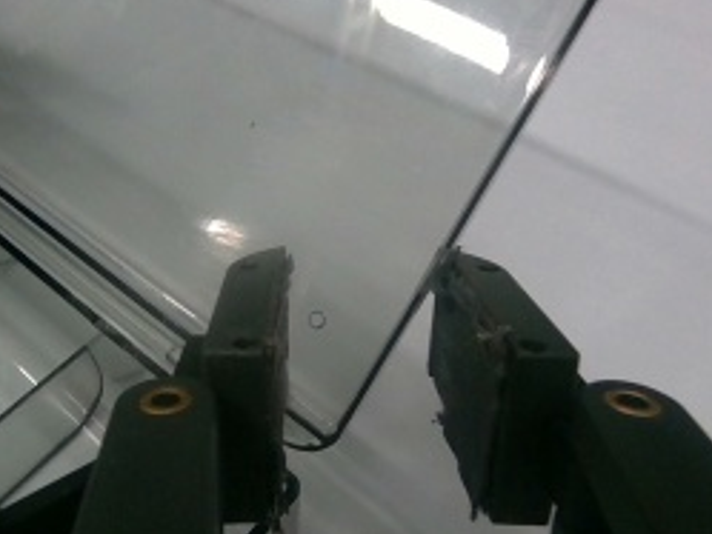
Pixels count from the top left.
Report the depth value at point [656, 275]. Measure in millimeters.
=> 188 millimeters.
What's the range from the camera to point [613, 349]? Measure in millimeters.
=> 171 millimeters.
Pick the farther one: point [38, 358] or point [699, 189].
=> Point [699, 189].
